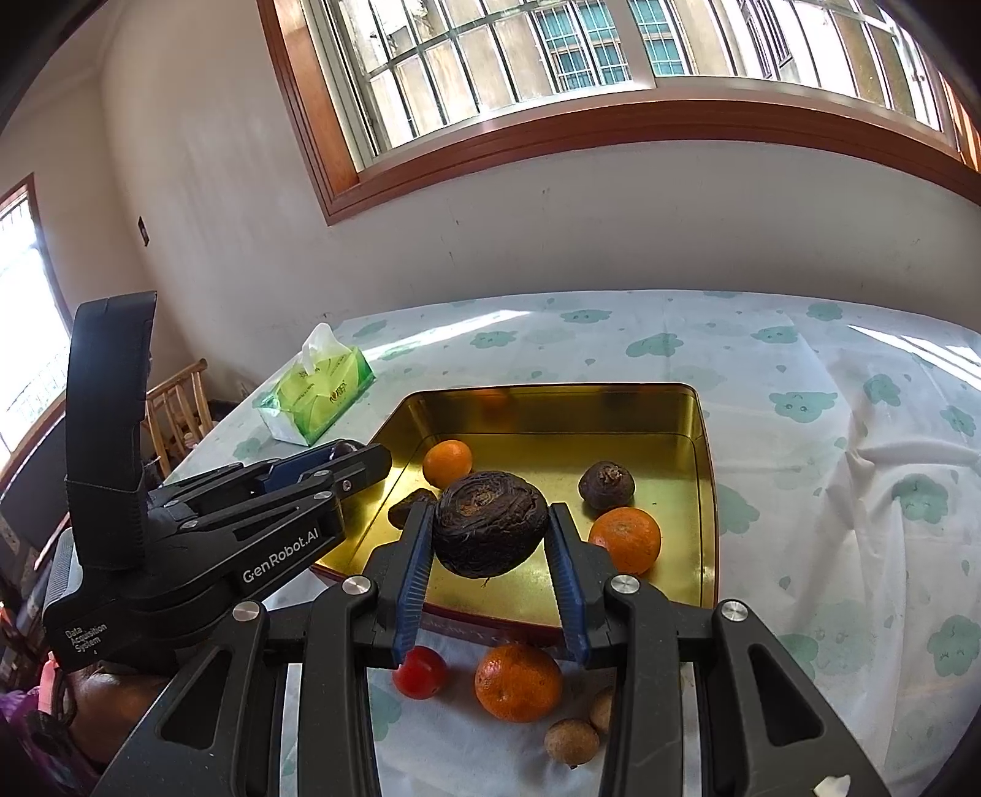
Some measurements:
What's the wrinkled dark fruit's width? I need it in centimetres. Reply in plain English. Probably around 3.5 cm.
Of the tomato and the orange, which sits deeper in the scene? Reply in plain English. The tomato, by depth.
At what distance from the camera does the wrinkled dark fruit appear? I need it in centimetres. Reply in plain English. It's 10.5 cm away.
